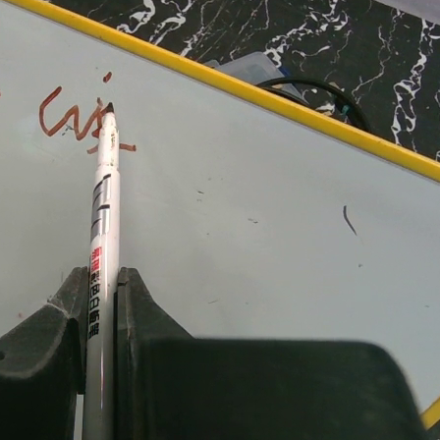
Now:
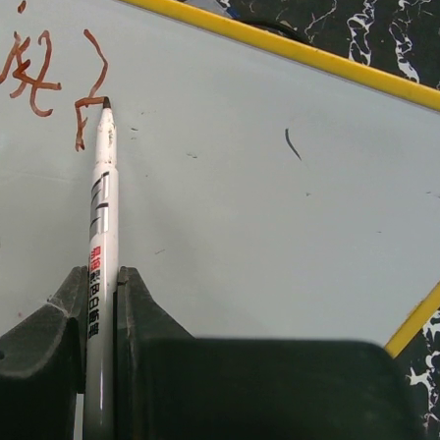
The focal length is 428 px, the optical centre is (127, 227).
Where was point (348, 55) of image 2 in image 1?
[392, 118]
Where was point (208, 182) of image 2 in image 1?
[262, 231]
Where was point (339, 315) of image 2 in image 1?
hidden
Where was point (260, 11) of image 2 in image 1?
[310, 71]
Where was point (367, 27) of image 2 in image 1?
[413, 93]
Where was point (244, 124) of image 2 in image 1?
[300, 183]
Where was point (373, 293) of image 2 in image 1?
[410, 348]
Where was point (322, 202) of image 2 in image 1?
[367, 259]
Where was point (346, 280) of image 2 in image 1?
[384, 333]
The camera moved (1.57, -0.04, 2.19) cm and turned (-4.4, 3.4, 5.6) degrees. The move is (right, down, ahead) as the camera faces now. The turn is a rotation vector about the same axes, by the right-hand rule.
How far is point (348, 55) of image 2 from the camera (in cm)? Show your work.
Same point in image 1: (392, 118)
Lens distortion: small
With the camera's turn undone = (392, 118) rotated by (4.4, -3.4, -5.6) degrees = (351, 62)
Shift in y = 62 − 55 = 7 px, too small to triangulate
Depth by eye ≈ 46.1 cm
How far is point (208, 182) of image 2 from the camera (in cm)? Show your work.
Same point in image 1: (262, 231)
Lens distortion: small
With the camera's turn undone = (262, 231) rotated by (4.4, -3.4, -5.6) degrees = (233, 187)
Shift in x = 233 − 208 = 25 px
Pixels from centre = 233 − 127 = 106 px
Depth = (focal length × move right − pixels from centre × move ahead) / shift = (428 × 1.57 − 106 × 2.19) / 25 = (671.96 − 232.14) / 25 = 439.82 / 25 = 17.6 cm
